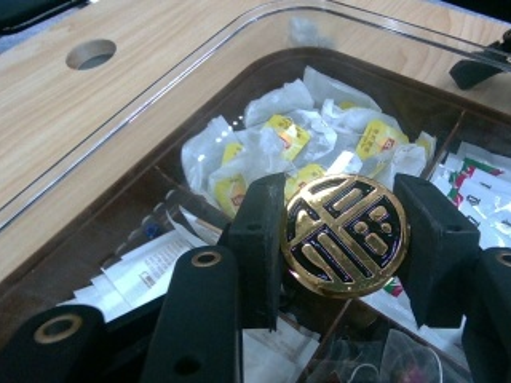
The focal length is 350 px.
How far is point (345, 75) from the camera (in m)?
0.225
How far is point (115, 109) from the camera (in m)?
0.300
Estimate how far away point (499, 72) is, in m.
0.274
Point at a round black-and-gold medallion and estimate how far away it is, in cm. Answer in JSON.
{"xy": [345, 235], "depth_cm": 9.5}
